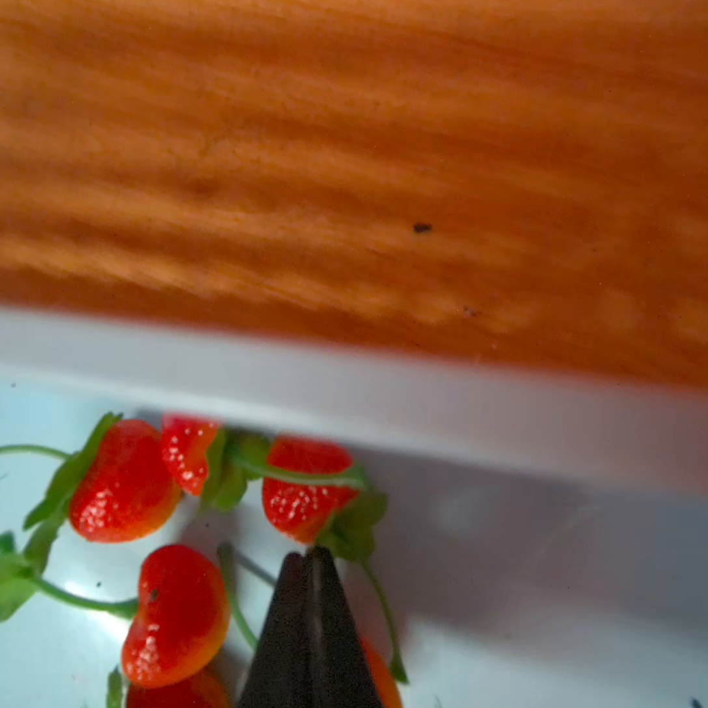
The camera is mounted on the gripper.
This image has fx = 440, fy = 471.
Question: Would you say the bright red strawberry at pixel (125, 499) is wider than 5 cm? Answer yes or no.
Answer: No

